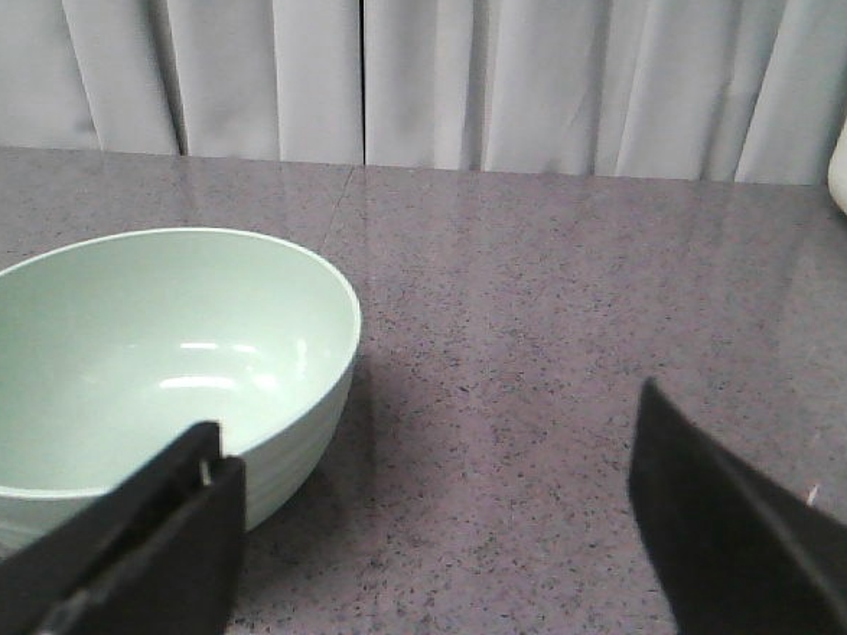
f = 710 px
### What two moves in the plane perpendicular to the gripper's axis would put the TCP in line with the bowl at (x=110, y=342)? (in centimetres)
left: 17.8 centimetres, down: 10.8 centimetres

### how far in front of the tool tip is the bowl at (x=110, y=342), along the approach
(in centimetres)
26.4 centimetres

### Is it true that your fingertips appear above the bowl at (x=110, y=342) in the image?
no

